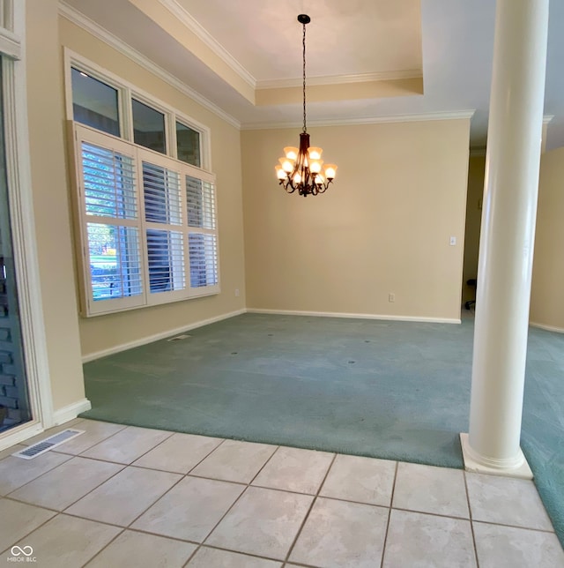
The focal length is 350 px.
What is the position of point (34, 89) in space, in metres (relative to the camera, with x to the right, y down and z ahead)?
(-1.35, -1.06, 1.90)

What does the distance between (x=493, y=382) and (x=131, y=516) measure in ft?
5.29

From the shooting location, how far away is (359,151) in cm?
521

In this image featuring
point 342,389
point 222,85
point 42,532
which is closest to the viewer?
point 42,532

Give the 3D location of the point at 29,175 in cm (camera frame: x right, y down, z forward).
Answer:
(-137, -59, 190)

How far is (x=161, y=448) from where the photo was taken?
1827 millimetres

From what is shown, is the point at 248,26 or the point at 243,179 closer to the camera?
the point at 248,26

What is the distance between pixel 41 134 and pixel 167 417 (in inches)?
70.5

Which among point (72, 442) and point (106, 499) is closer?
point (106, 499)

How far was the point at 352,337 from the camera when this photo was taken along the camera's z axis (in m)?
4.18

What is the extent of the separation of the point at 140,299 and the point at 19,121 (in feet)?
6.90

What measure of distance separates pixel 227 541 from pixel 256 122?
5454mm

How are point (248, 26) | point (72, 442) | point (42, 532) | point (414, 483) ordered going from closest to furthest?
point (42, 532) < point (414, 483) < point (72, 442) < point (248, 26)

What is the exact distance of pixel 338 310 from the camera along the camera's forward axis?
5520mm

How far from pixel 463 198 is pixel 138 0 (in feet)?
14.4

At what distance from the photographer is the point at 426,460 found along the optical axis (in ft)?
5.47

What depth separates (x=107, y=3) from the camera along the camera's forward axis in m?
2.74

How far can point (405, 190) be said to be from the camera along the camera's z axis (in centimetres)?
510

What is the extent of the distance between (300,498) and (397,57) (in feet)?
14.8

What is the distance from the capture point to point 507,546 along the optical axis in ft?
3.87

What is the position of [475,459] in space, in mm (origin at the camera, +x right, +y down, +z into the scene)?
(902, 819, 1627)

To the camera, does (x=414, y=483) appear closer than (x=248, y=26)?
Yes

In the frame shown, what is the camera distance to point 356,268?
5.39 metres
